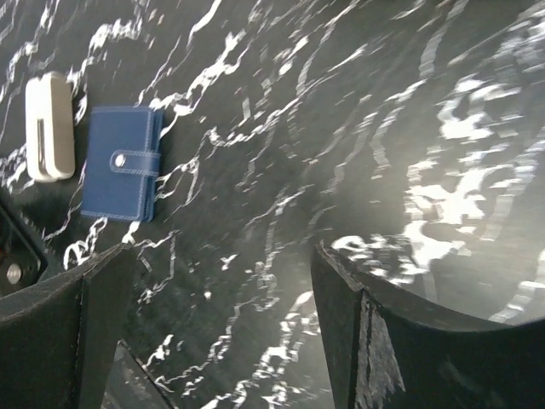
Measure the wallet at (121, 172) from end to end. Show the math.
True size ≈ 10.2 cm
Endpoints: (117, 219), (128, 107)
Apparent size = √((128 - 117)² + (219 - 107)²) = 113 px
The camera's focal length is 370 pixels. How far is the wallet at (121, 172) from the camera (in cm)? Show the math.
Distance = focal length · true size / apparent size = 370 · 10.2 / 113 = 33.4 cm
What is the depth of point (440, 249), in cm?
24.8
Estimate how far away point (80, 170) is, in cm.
37.8
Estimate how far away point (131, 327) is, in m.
0.344
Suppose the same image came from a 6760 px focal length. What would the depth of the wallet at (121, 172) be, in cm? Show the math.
Distance = focal length · true size / apparent size = 6760 · 10.2 / 113 = 610.2 cm
